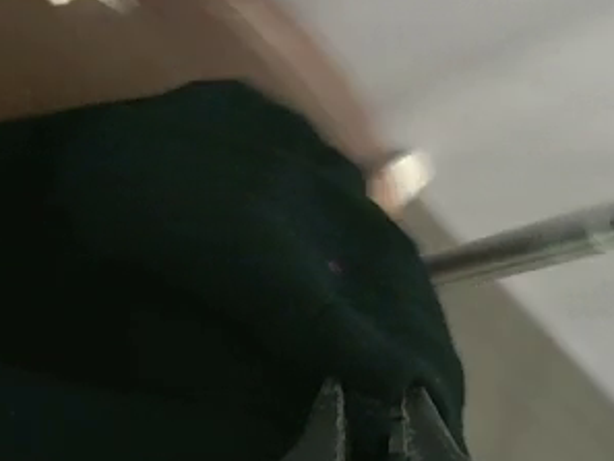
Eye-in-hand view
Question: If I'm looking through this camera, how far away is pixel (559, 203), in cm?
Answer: Its depth is about 64.9 cm.

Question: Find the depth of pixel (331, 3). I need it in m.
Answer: About 0.599 m from the camera.

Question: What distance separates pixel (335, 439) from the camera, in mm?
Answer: Maybe 110 mm.

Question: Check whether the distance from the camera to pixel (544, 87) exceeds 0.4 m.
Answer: yes

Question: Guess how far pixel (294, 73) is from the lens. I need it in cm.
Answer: It's about 49.5 cm away.

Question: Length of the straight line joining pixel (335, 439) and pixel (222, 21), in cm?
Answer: Close to 42.6 cm.

